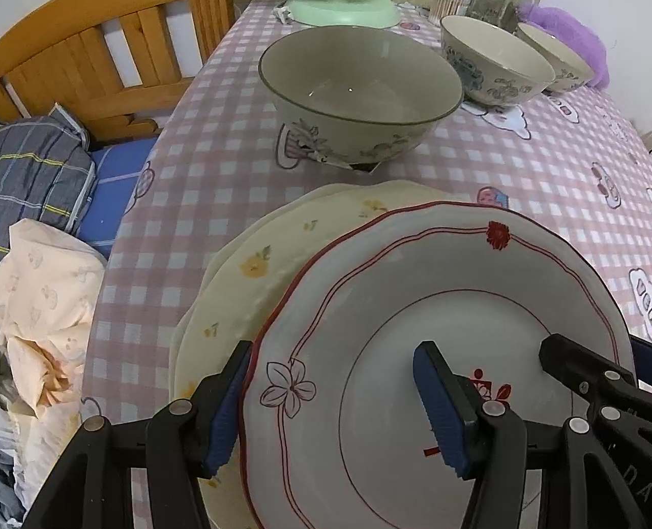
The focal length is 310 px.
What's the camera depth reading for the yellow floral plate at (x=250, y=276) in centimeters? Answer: 13.4
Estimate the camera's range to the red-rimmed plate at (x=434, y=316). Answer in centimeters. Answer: 12.7
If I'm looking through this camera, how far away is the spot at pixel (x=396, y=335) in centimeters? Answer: 12.4
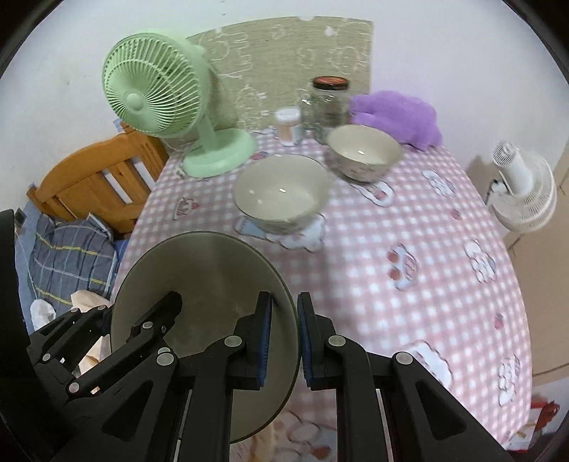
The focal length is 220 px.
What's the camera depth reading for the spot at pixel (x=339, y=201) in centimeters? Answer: 33.6
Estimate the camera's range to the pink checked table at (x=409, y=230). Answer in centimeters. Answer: 29.3
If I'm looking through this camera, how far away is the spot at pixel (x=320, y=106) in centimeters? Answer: 35.6
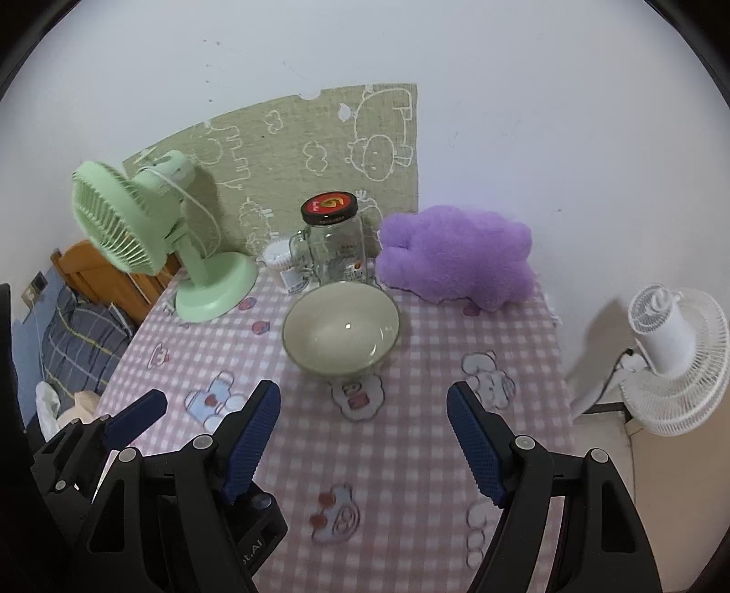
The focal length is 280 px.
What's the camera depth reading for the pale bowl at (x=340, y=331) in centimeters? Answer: 33.9
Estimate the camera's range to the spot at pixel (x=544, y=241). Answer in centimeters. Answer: 38.4
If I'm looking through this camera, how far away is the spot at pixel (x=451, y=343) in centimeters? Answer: 34.4
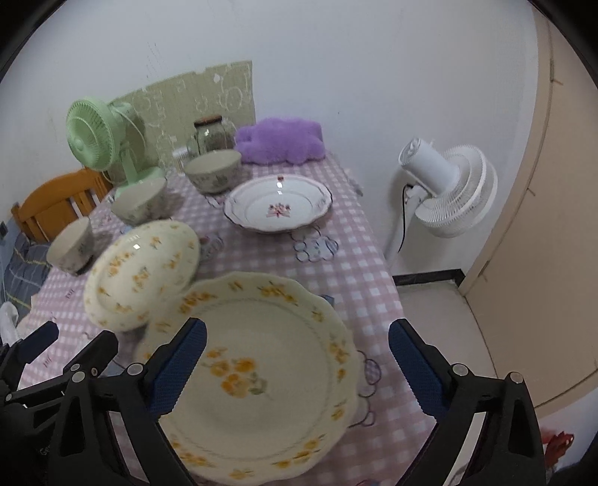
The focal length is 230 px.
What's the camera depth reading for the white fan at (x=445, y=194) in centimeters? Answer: 49.5
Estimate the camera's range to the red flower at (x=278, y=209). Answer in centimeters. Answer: 39.3
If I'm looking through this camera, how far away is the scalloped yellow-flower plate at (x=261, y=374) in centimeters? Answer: 20.0
